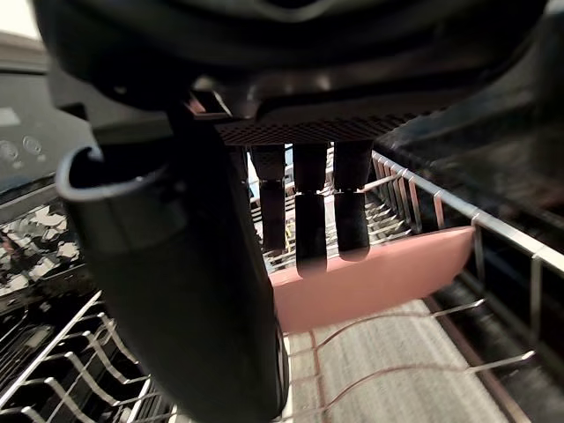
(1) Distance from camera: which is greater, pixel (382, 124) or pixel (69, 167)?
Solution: pixel (382, 124)
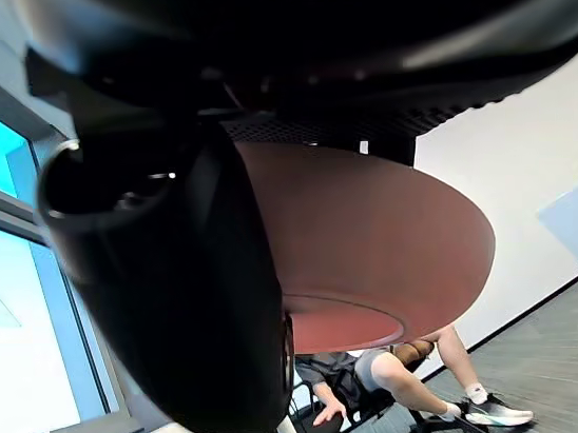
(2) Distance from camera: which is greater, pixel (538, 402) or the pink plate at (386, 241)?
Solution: pixel (538, 402)
